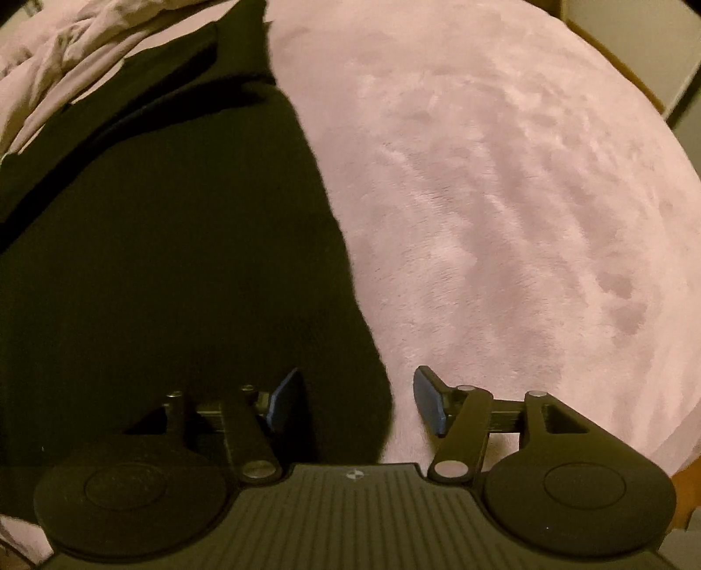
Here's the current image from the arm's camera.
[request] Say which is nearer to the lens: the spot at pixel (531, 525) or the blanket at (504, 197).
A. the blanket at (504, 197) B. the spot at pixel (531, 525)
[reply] B
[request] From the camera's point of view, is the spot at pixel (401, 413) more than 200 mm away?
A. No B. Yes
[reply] A
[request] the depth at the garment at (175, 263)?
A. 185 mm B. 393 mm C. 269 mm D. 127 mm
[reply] A
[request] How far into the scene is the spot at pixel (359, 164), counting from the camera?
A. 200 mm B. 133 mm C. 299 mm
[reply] A
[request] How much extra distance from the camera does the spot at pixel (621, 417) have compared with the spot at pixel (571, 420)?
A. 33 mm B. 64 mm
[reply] B
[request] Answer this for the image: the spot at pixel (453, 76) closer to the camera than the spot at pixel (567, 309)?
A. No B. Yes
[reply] A
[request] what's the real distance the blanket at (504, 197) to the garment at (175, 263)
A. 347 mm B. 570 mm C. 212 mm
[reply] C
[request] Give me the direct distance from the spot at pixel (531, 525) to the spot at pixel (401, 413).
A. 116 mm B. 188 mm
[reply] A
